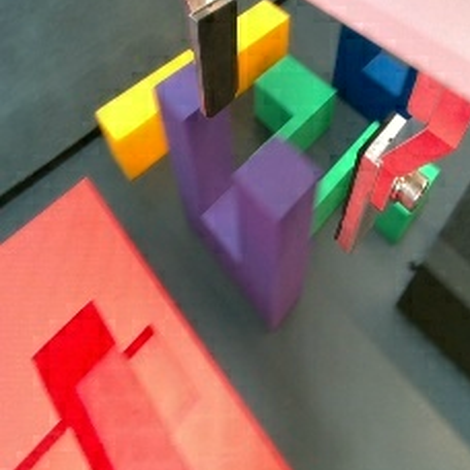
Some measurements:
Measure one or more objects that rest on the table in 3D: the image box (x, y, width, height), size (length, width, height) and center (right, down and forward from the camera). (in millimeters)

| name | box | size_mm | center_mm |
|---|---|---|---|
| purple U-shaped block | [157, 64, 163, 264] | [98, 33, 100] | [1, -14, 207] |

